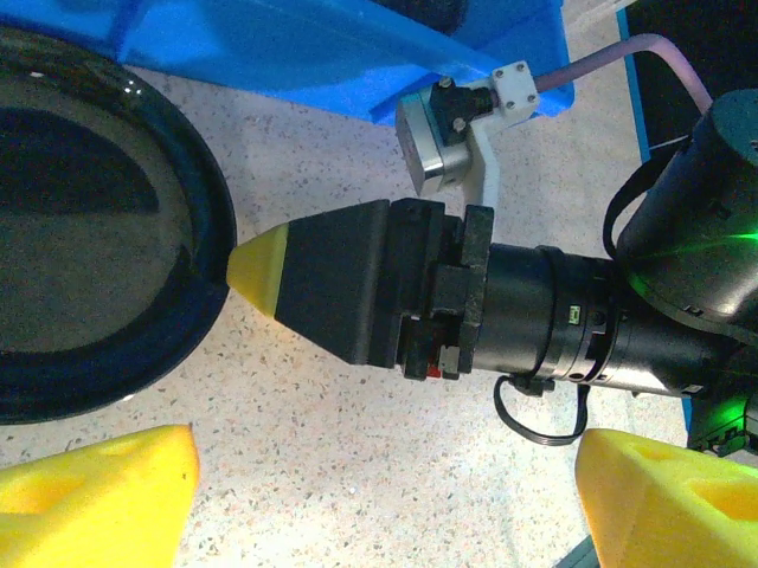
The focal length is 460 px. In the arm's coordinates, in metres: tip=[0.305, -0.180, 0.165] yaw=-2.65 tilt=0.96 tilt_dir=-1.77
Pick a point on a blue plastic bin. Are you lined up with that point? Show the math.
Blue plastic bin: at (338, 56)
Going straight down, the gripper lands at: (158, 414)
Error right in the image: about 0.046 m
Error up in the image: about 0.168 m
Image right, in the arm's axes = (cos(yaw), sin(yaw)) = (cos(-2.65), sin(-2.65)) = (-0.882, -0.472)
Image up, in the arm's axes = (-sin(yaw), cos(yaw)) = (0.472, -0.882)
Move = error right * image right + error up * image up = 0.046 * (-0.882, -0.472) + 0.168 * (0.472, -0.882) = (0.039, -0.170) m
New position = tip + move = (0.305, -0.180) + (0.039, -0.170) = (0.344, -0.350) m
Length of the move = sqrt(0.039^2 + (-0.170)^2) = 0.174 m
Lined up (within 0.02 m)? 0.174 >= 0.02, so no
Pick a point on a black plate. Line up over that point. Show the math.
Black plate: at (116, 215)
Going straight down, the gripper lands at: (158, 414)
Error right in the image: about -0.027 m
Error up in the image: about 0.086 m
Image right, in the arm's axes = (cos(yaw), sin(yaw)) = (cos(-2.65), sin(-2.65)) = (-0.882, -0.472)
Image up, in the arm's axes = (-sin(yaw), cos(yaw)) = (0.472, -0.882)
Move = error right * image right + error up * image up = -0.027 * (-0.882, -0.472) + 0.086 * (0.472, -0.882) = (0.064, -0.063) m
New position = tip + move = (0.305, -0.180) + (0.064, -0.063) = (0.369, -0.243) m
Length of the move = sqrt(0.064^2 + (-0.063)^2) = 0.090 m
Already lined up (within 0.02 m)? 0.090 >= 0.02, so no
